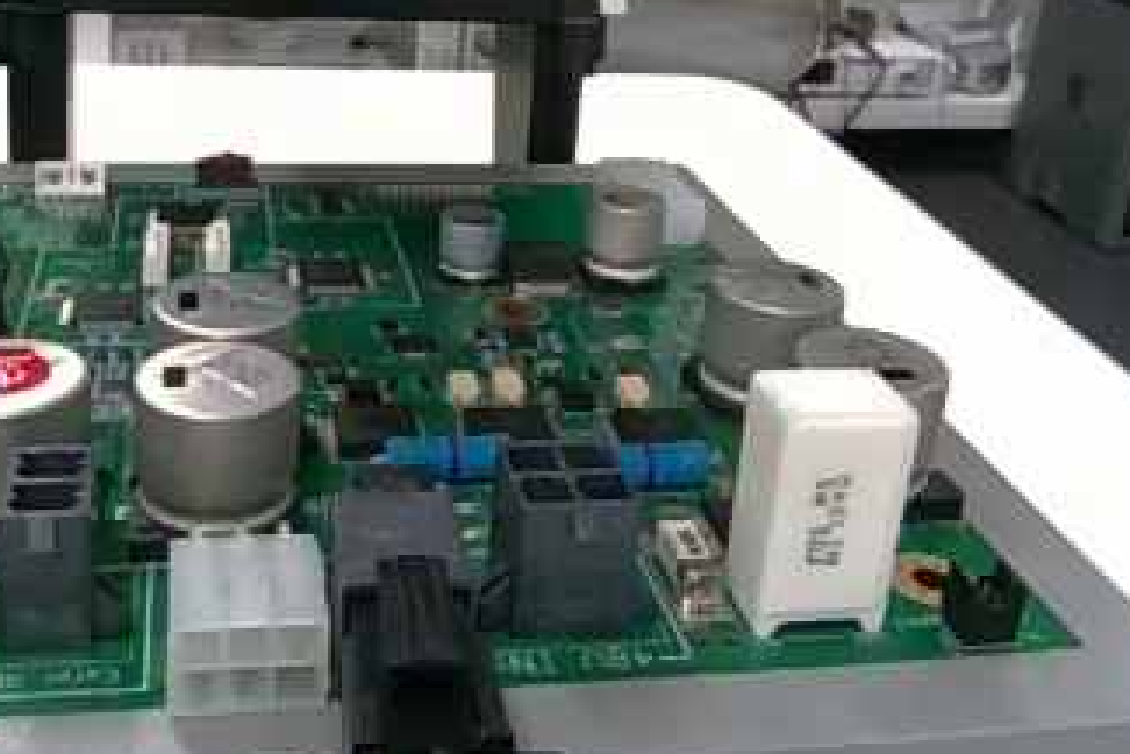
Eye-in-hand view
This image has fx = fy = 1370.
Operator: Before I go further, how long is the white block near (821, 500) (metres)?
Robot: 0.026 m
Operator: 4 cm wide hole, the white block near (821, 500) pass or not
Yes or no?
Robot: yes
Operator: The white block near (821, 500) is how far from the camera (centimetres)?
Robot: 13.6 cm
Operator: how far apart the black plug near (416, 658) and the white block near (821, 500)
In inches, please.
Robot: 1.8 in
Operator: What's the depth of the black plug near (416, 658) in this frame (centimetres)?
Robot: 11.6 cm
